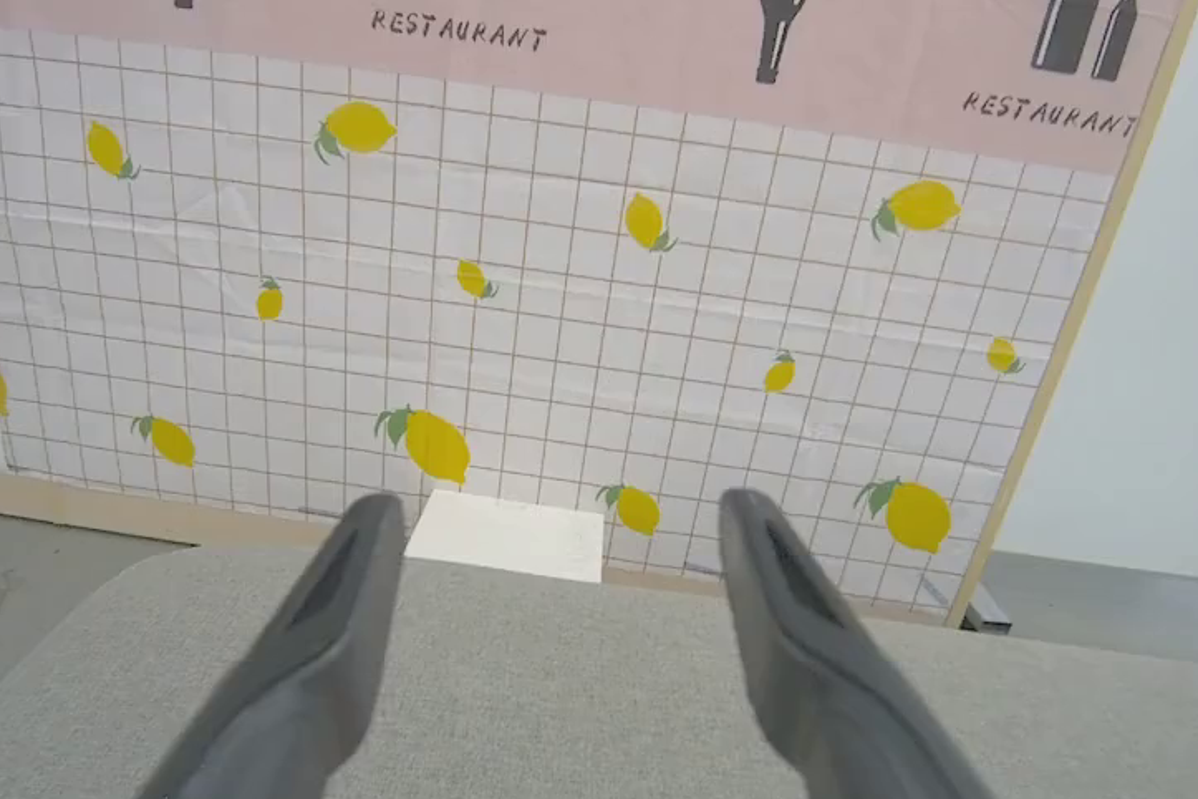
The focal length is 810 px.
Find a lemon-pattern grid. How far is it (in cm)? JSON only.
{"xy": [763, 345], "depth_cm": 91.4}
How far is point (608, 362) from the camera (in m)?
0.94
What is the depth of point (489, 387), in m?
0.96
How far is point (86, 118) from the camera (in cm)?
87.2
